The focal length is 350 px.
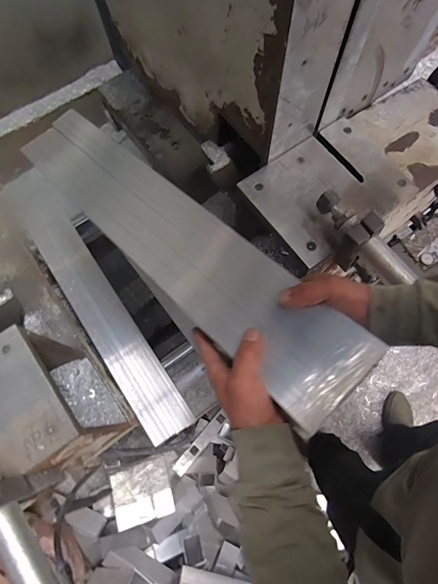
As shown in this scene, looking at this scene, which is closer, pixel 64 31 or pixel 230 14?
pixel 230 14

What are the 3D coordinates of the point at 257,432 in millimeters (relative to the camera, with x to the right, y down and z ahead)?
(40, 148, 357)

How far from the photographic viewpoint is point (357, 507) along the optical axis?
23.24 inches

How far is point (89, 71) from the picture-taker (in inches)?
56.94

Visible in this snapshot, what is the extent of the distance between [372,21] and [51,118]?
1382 mm

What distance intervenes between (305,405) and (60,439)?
311 millimetres

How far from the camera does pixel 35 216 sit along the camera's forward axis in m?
0.906

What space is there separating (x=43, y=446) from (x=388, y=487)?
49.1 centimetres

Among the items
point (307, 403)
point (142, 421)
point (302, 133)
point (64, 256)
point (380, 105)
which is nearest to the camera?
point (307, 403)

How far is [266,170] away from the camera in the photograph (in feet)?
1.853

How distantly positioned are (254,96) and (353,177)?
201 millimetres

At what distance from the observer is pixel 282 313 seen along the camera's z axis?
16.20 inches

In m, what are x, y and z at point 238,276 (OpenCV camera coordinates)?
(0.025, -0.019, 0.447)

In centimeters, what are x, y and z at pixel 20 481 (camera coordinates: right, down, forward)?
(-23.9, 23.0, 41.8)

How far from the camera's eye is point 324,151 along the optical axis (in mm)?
575

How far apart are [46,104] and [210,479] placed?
1.545 meters

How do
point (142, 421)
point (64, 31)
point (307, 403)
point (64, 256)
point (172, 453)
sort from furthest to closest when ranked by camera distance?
point (64, 31) → point (172, 453) → point (64, 256) → point (142, 421) → point (307, 403)

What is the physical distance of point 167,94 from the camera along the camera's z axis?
0.730m

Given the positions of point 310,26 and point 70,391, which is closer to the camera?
point 310,26

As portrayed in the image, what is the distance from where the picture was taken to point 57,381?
0.669 metres

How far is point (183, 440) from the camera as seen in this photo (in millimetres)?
1129

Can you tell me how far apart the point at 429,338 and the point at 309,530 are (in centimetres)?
23.9

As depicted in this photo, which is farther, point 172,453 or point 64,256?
point 172,453
